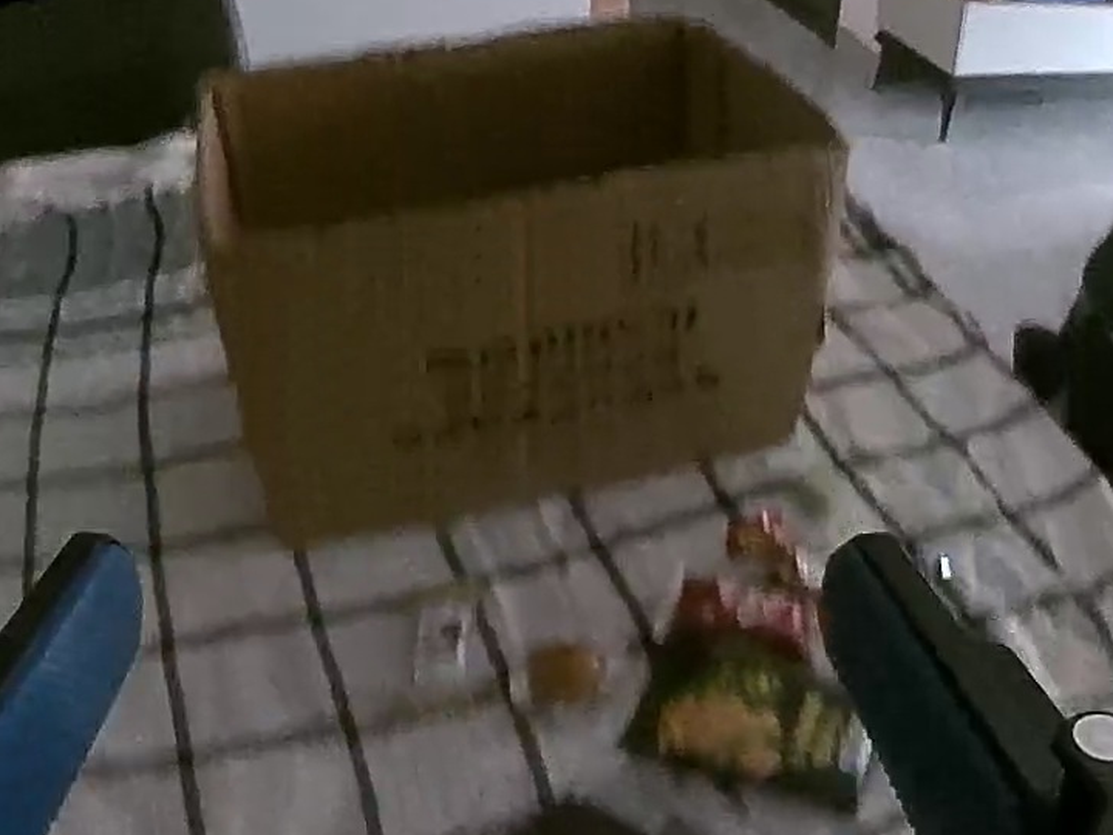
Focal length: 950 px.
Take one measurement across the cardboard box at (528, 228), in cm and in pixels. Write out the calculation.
Real size ≈ 20.4 cm
Edges: (496, 41), (574, 486)
Size in the image = √((574 − 496)² + (486 − 41)²) = 452 px
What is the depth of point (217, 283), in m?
0.300
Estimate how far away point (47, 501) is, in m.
0.407
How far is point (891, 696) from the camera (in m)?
0.091
